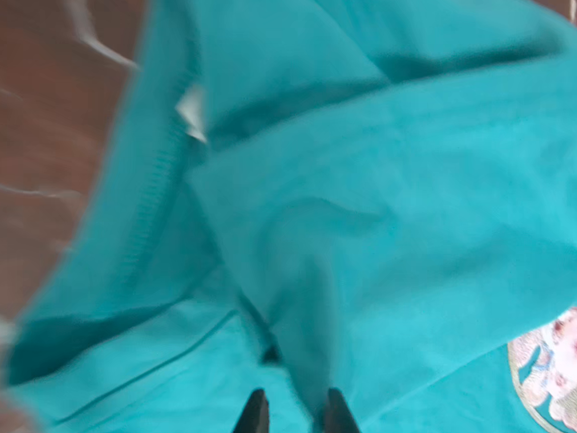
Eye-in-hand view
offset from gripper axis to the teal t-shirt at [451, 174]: right 6 cm, then up 4 cm
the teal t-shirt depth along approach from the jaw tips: 6 cm
